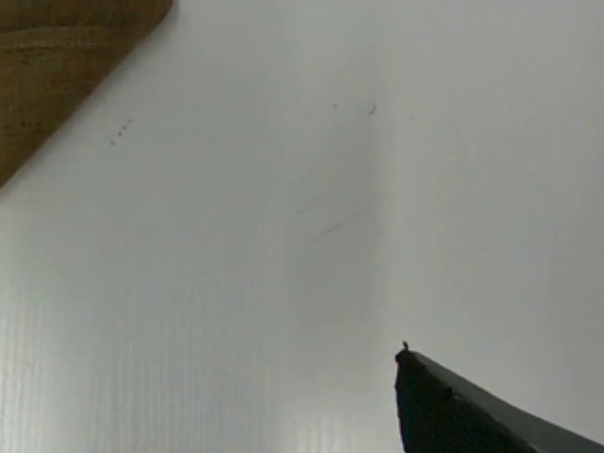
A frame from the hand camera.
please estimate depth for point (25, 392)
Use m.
0.292
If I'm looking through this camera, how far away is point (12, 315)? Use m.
0.295
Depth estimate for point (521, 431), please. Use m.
0.103
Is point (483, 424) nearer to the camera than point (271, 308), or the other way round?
point (483, 424)
